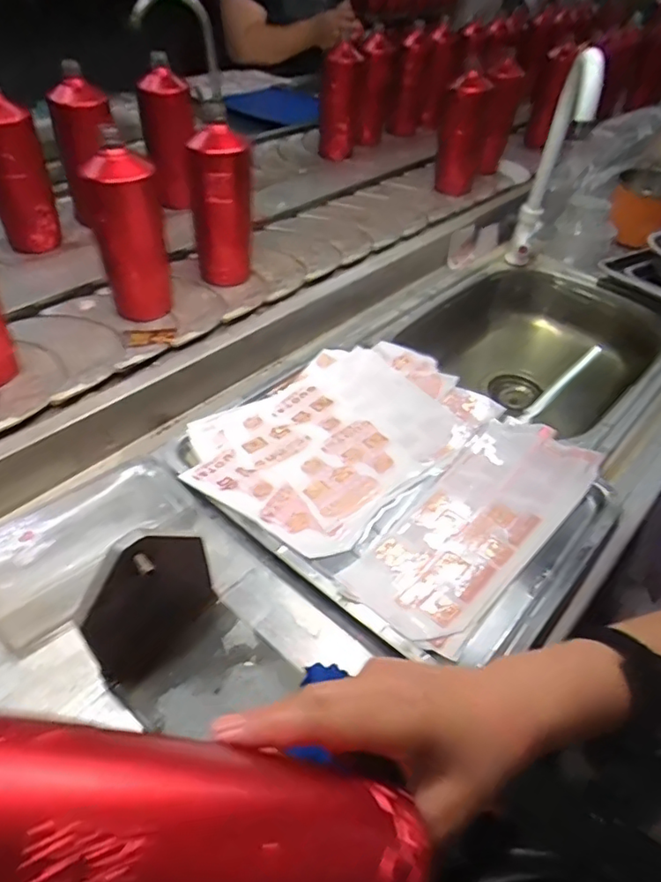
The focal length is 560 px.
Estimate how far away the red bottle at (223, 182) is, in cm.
71.3
